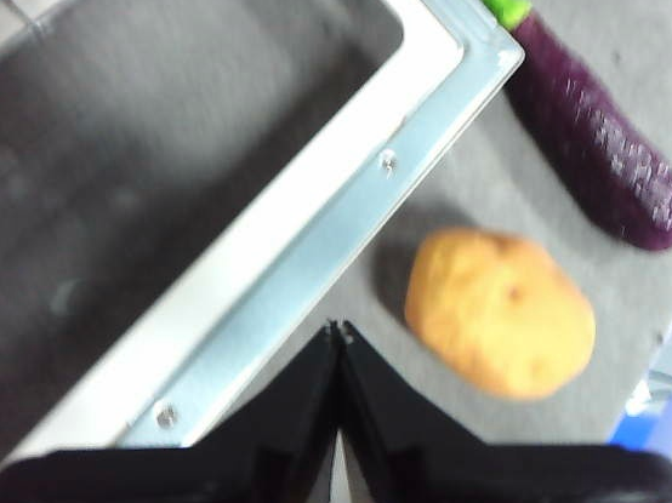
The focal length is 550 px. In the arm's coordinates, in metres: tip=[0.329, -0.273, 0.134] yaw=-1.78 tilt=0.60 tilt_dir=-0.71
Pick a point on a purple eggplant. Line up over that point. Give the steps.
Purple eggplant: at (624, 184)
Where the gripper would land: (276, 345)
Offset right in the image ≈ 0.180 m
Offset up in the image ≈ 0.074 m
Image right, in the arm's axes = (cos(yaw), sin(yaw)) = (cos(-1.78), sin(-1.78)) = (-0.208, -0.978)
Image up, in the arm's axes = (-sin(yaw), cos(yaw)) = (0.978, -0.208)
Move = offset right * image right + offset up * image up = 0.180 * (-0.208, -0.978) + 0.074 * (0.978, -0.208) = (0.035, -0.191) m
New position = tip + move = (0.329, -0.273) + (0.035, -0.191) = (0.364, -0.464) m
Length of the move = sqrt(0.035^2 + (-0.191)^2) = 0.194 m
Lined up before moving (within 0.02 m)? 0.194 >= 0.02, so no
